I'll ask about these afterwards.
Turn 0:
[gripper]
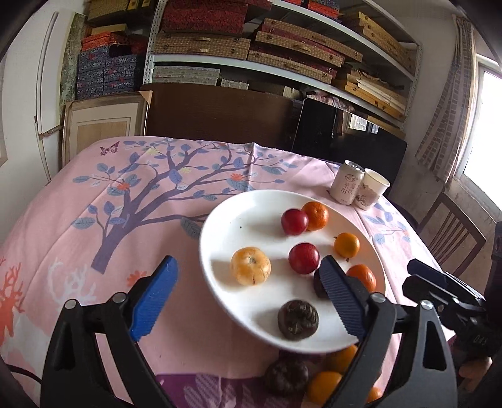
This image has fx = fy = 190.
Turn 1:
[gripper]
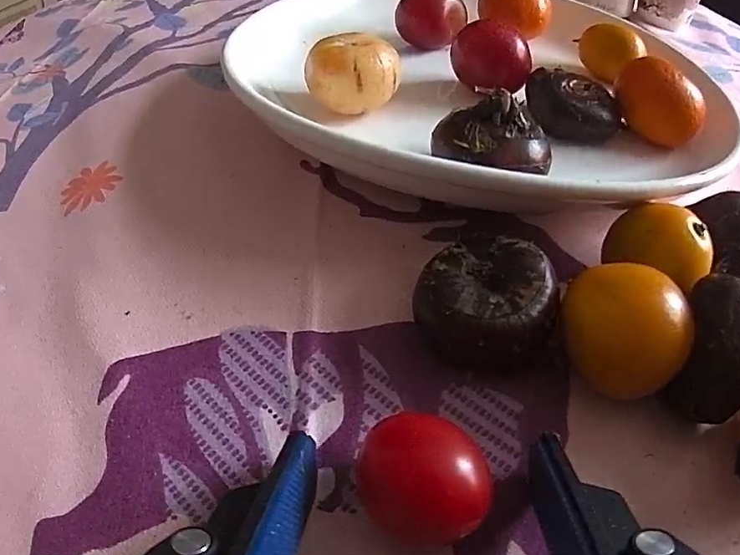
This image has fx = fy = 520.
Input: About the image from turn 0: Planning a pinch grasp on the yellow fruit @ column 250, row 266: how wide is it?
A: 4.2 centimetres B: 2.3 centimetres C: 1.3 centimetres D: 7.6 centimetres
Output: A
